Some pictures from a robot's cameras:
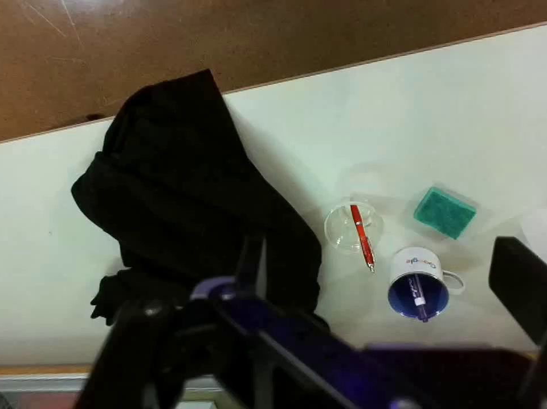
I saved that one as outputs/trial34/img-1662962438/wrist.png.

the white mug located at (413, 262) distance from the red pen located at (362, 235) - 10.0 cm
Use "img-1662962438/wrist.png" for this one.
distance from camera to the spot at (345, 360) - 8.2 cm
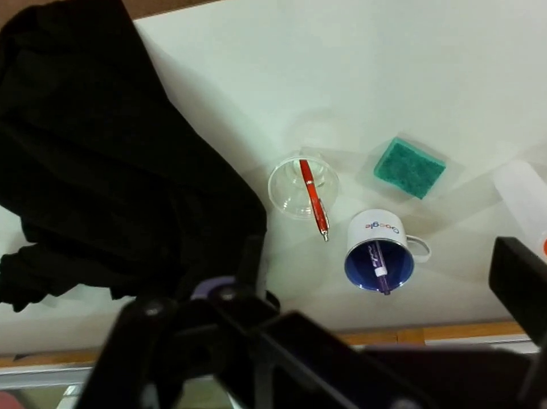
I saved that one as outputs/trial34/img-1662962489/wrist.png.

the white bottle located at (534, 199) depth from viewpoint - 49.6 cm
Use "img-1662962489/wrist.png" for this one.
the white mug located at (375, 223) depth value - 59.4 cm
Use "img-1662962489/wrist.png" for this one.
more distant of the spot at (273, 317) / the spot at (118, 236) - the spot at (118, 236)
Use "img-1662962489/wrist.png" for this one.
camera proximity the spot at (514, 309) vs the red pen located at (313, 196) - the spot at (514, 309)
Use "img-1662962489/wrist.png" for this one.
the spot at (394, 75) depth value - 52.4 cm
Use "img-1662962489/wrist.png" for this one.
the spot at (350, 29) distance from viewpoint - 50.4 cm
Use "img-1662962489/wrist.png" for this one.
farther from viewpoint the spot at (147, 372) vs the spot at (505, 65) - the spot at (505, 65)
